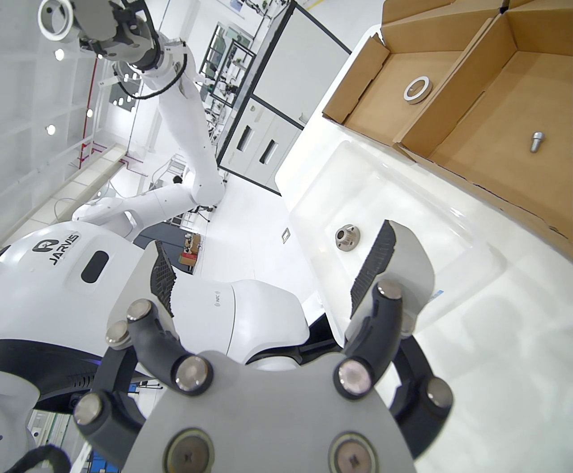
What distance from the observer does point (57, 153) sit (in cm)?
465.2

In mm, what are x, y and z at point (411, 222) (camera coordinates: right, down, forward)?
(217, -5, 333)

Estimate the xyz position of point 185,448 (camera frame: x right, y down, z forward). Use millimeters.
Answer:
(-19, 47, 42)

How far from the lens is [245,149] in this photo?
103.2 cm

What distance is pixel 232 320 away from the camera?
0.431m

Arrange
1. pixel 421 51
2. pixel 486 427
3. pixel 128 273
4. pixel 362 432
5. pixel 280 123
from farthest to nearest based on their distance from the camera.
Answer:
pixel 280 123
pixel 421 51
pixel 128 273
pixel 486 427
pixel 362 432

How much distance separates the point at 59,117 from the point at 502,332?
265.08 inches

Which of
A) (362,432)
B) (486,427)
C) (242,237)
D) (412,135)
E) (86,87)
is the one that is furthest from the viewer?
(86,87)

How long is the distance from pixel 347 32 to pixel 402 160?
9.026ft

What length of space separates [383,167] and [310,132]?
1.404ft

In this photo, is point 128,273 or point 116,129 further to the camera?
point 116,129

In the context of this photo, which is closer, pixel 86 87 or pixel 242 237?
pixel 242 237

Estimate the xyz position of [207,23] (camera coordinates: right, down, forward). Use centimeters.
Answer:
(-155.2, -465.2, 471.7)

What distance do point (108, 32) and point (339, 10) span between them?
3612 mm

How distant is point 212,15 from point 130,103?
286.4cm

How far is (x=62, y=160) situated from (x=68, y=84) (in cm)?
169.1

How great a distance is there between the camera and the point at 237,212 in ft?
13.010

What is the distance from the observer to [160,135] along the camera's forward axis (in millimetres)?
5655

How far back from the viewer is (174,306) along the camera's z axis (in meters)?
0.393

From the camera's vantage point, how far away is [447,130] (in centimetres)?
31.8

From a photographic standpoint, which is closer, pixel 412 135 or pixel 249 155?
pixel 412 135

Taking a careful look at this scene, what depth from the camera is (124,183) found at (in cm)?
577.9

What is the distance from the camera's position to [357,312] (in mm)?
80
